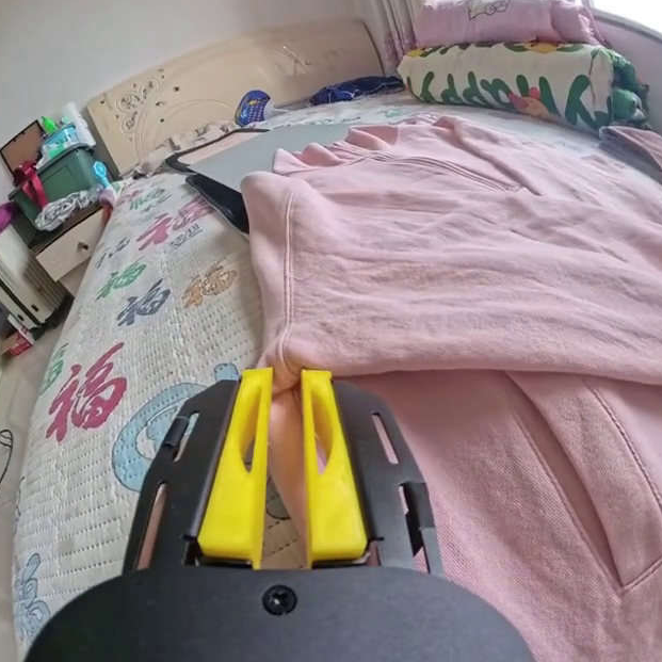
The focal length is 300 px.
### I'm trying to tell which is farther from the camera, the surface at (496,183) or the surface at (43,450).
the surface at (496,183)

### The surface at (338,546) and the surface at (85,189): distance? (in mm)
2092 mm

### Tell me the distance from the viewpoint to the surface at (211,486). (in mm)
66 mm

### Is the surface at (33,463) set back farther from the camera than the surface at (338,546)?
yes

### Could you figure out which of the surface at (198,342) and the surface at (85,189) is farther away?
the surface at (85,189)

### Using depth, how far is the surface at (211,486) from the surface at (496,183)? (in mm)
432 mm

